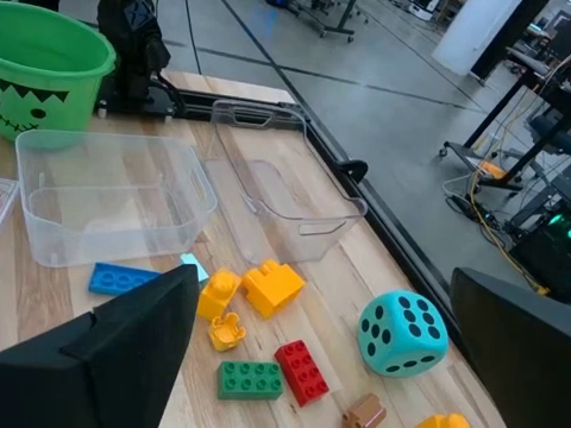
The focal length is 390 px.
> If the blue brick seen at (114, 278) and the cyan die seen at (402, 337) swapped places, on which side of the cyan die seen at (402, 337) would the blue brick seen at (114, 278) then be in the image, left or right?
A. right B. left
A
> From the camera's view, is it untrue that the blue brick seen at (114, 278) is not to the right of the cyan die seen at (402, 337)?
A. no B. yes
A
